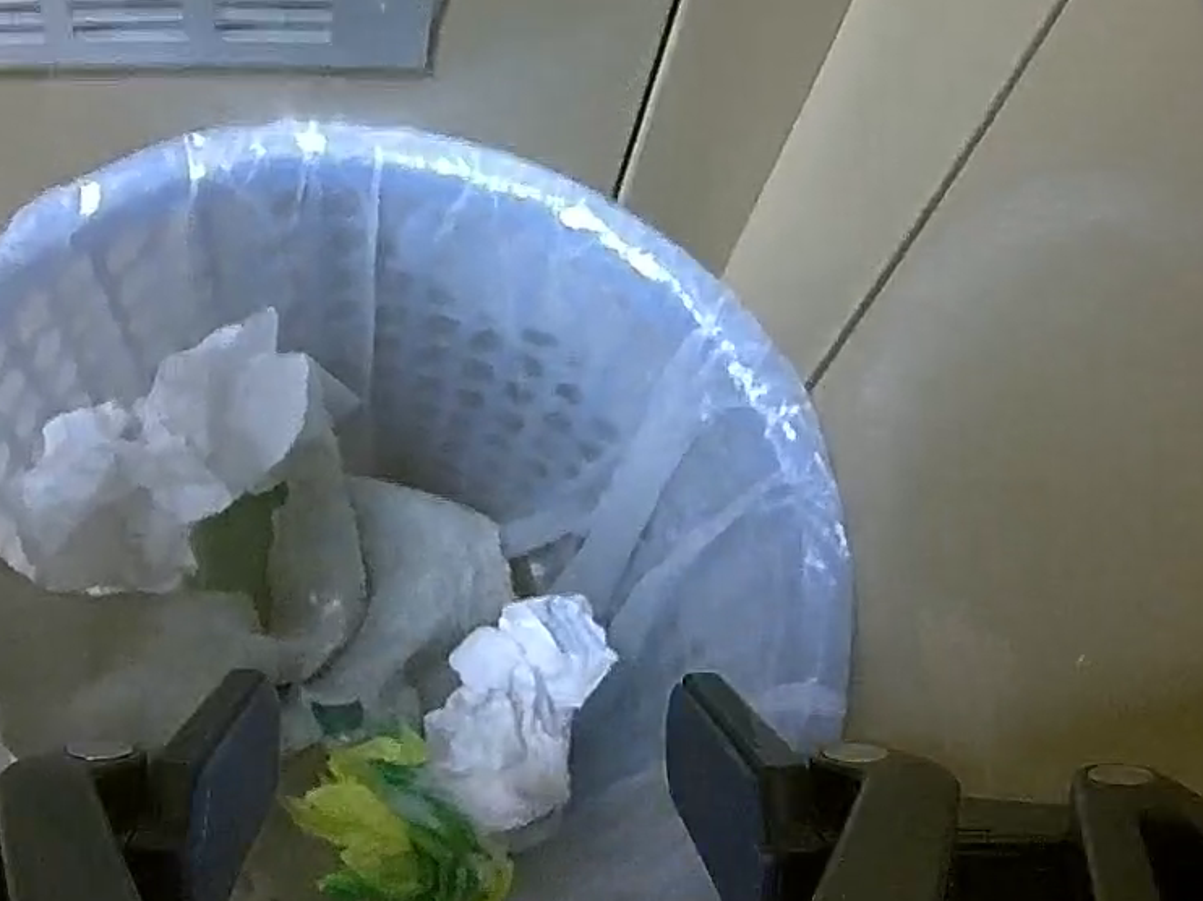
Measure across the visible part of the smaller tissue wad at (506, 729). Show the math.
Physical size ≈ 7.0 cm
Edge pixels: (473, 825), (553, 597)
Size in pixels = sqrt((553 - 473)^2 + (825 - 597)^2) = 242 px
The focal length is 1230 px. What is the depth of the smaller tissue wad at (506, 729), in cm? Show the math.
Distance = focal length * physical size / size in pixels = 1230 * 7.0 / 242 = 35.6 cm
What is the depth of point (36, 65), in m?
0.298
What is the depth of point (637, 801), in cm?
30.6
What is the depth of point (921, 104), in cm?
24.8
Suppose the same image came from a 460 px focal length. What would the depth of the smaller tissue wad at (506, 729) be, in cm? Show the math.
Distance = focal length * physical size / size in pixels = 460 * 7.0 / 242 = 13.3 cm
